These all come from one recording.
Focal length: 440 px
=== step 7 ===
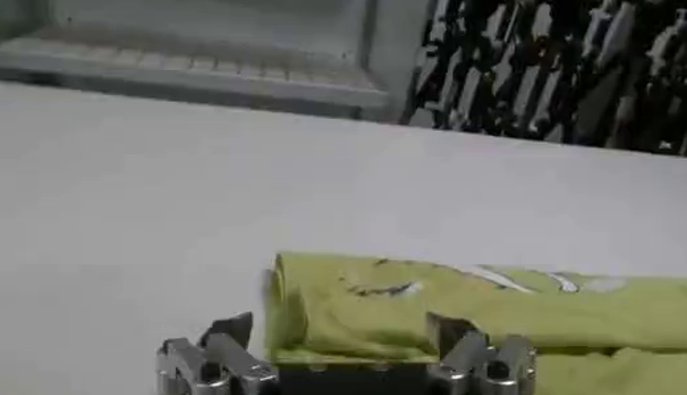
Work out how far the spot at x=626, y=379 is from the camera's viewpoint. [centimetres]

About 26 cm.

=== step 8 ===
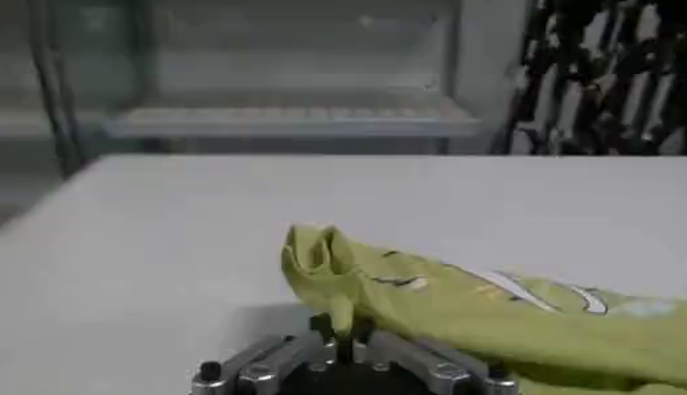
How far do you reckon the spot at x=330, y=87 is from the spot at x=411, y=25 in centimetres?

roughly 30 cm

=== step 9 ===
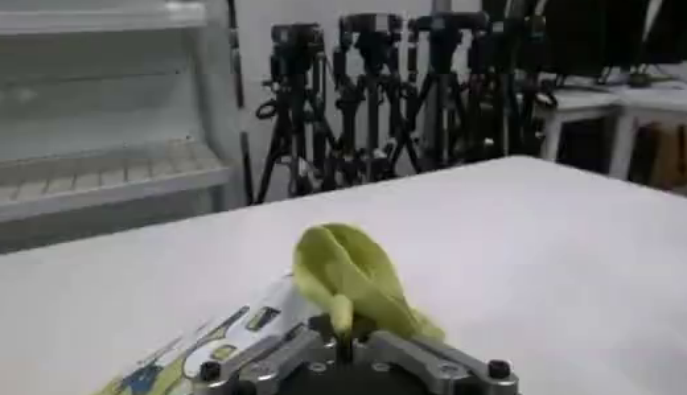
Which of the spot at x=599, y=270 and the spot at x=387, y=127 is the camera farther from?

That's the spot at x=387, y=127.

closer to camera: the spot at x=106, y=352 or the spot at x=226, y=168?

Looks like the spot at x=106, y=352.

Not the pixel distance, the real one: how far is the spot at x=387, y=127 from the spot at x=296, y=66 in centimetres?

Approximately 48 cm.

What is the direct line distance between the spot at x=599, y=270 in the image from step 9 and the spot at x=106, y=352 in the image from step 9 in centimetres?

Roughly 49 cm in a straight line.

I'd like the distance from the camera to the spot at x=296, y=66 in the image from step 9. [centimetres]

Somewhere near 120 cm.

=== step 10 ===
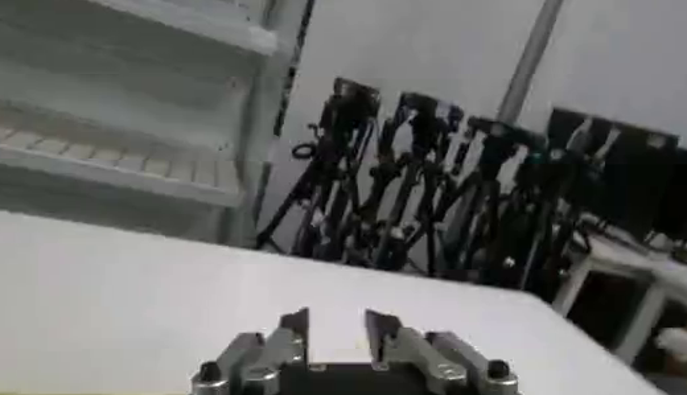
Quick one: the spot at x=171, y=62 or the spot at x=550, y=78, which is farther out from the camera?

I'd go with the spot at x=550, y=78.

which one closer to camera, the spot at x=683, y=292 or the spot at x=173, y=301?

Looks like the spot at x=173, y=301.

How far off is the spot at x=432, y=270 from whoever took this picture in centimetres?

The spot at x=432, y=270 sits about 151 cm away.

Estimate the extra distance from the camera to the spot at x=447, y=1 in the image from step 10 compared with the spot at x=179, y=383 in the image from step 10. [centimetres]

Estimated 131 cm.

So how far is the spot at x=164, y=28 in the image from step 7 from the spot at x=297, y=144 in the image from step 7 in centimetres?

The distance is about 98 cm.

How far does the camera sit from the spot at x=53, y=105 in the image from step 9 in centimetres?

Somewhere near 116 cm.

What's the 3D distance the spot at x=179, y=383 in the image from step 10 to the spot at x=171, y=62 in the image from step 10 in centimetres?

About 112 cm apart.

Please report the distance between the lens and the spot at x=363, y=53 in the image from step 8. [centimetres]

The depth is 135 cm.

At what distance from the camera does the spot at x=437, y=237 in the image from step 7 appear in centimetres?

38 cm or so.

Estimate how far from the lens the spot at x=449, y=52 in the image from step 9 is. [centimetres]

The depth is 148 cm.

